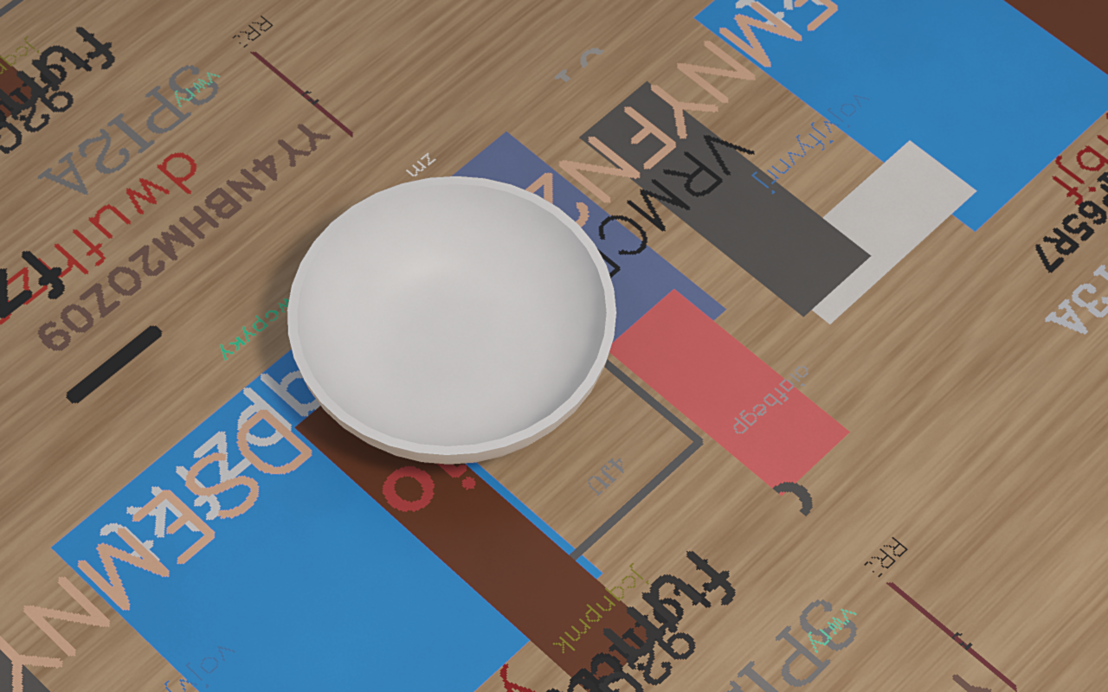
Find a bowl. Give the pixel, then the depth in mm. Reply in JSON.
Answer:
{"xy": [452, 319], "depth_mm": 884}

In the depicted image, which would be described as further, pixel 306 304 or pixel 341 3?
pixel 341 3

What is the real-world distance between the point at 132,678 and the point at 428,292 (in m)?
0.16

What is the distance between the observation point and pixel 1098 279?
89.6 cm

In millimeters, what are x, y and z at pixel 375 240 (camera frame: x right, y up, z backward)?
(-58, 34, -883)

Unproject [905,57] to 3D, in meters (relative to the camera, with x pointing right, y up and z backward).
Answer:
(0.121, 0.100, -0.944)

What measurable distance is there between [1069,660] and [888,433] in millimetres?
93

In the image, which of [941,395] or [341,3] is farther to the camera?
[341,3]

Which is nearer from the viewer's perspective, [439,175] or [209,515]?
[209,515]

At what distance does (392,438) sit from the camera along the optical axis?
2.722 feet

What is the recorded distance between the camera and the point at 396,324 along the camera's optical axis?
2.896ft

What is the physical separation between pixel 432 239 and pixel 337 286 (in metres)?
0.04

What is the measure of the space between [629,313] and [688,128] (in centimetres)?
7.7

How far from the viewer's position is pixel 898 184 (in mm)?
916

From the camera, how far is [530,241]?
2.901 ft

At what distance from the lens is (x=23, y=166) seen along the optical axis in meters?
0.92

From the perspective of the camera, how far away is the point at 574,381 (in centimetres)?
86.0

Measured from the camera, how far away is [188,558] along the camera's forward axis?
843mm
